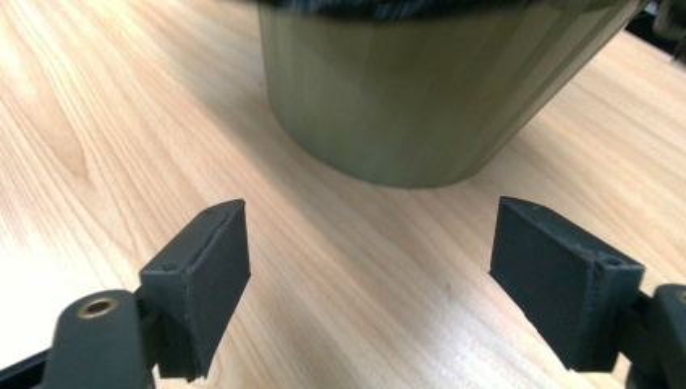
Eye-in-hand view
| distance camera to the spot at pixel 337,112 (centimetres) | 16.5 |
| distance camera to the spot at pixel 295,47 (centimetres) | 15.1 |
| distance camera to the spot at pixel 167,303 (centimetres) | 6.3 |
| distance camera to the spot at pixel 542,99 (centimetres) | 15.8 |
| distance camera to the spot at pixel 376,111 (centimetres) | 15.5 |
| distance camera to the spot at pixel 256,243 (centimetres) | 16.9 |
